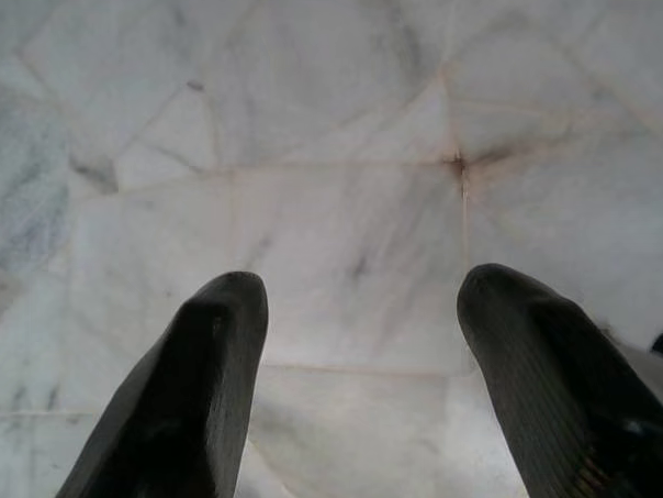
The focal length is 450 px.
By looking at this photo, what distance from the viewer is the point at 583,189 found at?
63.3cm

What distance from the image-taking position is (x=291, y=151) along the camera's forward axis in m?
0.740

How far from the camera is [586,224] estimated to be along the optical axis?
0.628 m

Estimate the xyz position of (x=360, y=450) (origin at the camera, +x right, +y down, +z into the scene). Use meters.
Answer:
(0.044, 0.305, 0.674)

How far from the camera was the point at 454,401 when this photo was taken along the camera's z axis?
64.9 centimetres

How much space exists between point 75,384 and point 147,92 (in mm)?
550

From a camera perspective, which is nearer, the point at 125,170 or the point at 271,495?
the point at 271,495

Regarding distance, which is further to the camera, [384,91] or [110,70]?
[110,70]

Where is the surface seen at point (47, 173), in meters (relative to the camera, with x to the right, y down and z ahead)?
(-0.543, -0.145, 0.853)

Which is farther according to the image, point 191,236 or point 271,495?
point 191,236

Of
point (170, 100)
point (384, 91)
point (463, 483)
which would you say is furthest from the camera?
point (170, 100)

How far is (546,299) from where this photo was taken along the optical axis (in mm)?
76

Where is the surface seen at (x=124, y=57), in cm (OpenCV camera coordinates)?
(-38.7, -35.7, 83.6)

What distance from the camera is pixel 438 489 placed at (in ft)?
2.117

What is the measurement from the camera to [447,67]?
2.277ft

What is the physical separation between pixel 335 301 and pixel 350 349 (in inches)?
3.00

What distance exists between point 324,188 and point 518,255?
311 millimetres

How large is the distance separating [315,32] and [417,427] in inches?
26.05

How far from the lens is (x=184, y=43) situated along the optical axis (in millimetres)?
817

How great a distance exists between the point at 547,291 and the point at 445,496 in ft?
2.212

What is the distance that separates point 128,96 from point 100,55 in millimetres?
104

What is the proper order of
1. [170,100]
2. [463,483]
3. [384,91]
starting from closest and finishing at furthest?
1. [463,483]
2. [384,91]
3. [170,100]

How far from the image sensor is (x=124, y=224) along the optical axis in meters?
0.811
